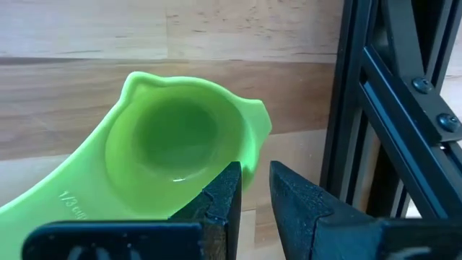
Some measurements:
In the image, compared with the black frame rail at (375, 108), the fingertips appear lower.
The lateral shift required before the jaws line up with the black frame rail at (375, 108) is 6.8 cm to the right.
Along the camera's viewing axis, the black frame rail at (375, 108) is 13.0 cm out.
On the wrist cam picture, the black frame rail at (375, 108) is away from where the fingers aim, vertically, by 2.1 cm up.
